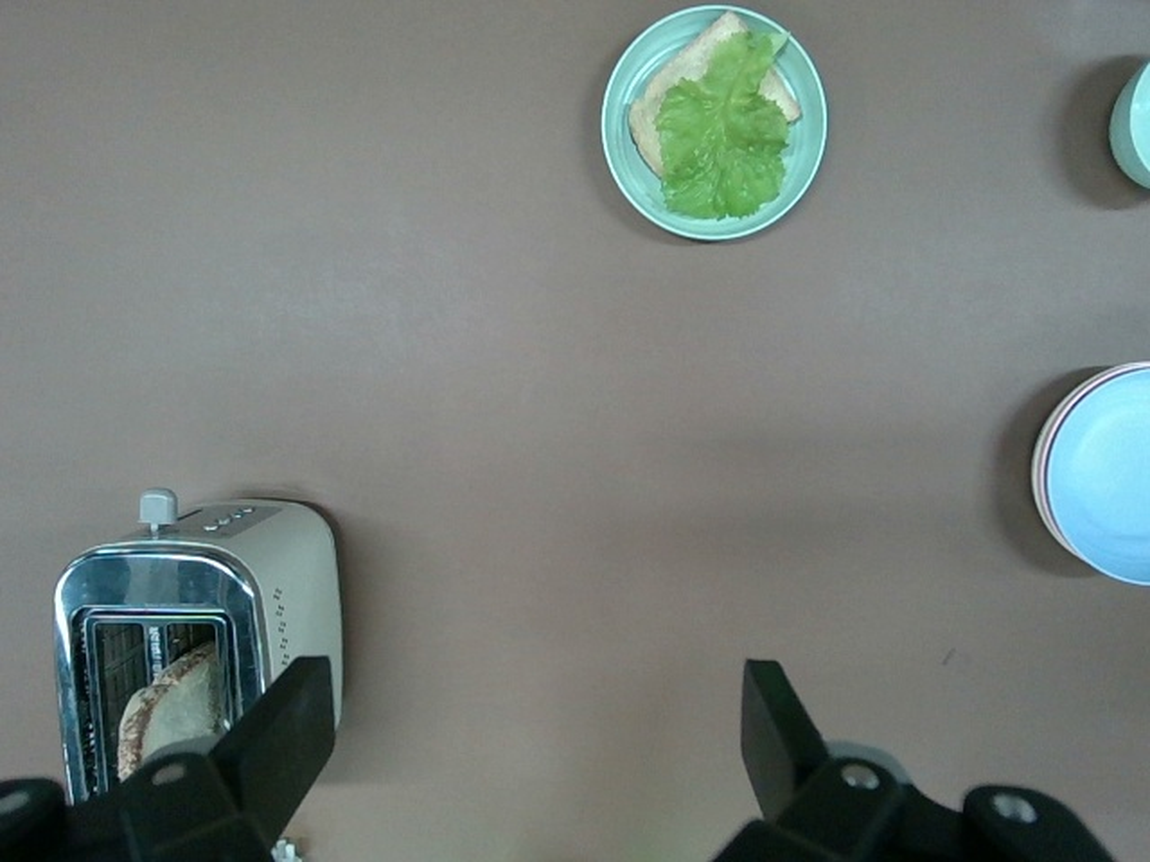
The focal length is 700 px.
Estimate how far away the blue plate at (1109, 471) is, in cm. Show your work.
Physical size ~ 17.0 cm
Edge pixels: (1090, 379), (1090, 564)
Apparent size = 564 - 379 = 185 px
Depth = focal length * physical size / apparent size = 700 * 17.0 / 185 = 64.3 cm
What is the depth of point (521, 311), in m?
0.646
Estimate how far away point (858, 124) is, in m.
0.628
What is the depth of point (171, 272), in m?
0.638
